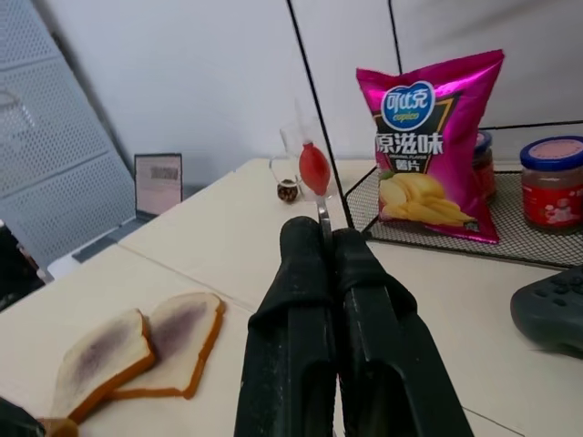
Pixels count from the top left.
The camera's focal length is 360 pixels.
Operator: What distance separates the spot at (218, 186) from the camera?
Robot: 82.5 centimeters
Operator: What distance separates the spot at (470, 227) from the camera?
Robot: 37.1 centimeters
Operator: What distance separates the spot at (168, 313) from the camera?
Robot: 42.0 centimeters
